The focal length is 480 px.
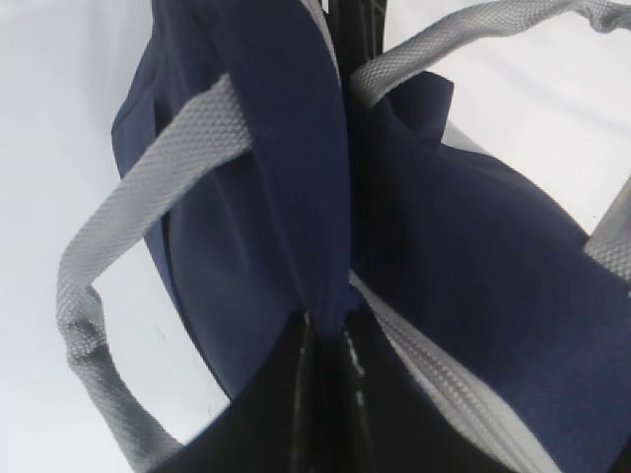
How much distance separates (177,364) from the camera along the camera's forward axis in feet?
1.07

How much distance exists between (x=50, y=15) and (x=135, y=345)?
22.9cm

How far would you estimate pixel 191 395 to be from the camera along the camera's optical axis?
32.6cm

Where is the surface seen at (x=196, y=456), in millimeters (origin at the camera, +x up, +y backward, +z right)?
(-31, -63, -15)

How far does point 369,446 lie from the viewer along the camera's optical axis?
68mm

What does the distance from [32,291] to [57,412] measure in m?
0.08

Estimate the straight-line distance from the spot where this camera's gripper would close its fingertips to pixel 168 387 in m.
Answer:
0.24

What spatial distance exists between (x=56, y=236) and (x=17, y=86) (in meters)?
0.10

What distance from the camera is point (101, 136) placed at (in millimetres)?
331

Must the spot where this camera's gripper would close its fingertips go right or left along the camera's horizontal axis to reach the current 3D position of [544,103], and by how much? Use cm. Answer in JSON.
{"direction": "right", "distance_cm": 16.6}

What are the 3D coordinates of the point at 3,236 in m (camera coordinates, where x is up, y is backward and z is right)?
(-0.010, -0.322, -0.205)

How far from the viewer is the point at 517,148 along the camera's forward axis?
0.36m

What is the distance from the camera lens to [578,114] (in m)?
0.36

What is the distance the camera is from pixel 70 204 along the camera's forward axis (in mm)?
327

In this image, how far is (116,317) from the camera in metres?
0.33

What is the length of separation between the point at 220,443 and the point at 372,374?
0.104 ft

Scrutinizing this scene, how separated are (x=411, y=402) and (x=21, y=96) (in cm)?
34.7

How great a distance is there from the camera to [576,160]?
35.9 centimetres

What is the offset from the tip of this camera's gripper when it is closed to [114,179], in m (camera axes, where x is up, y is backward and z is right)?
(0.063, -0.211, -0.139)

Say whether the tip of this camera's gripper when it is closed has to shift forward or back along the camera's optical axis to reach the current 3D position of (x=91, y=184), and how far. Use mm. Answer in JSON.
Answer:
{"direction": "forward", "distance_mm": 209}

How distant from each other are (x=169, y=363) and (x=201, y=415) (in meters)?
0.04

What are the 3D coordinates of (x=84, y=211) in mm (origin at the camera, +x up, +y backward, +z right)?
(6, -328, -155)
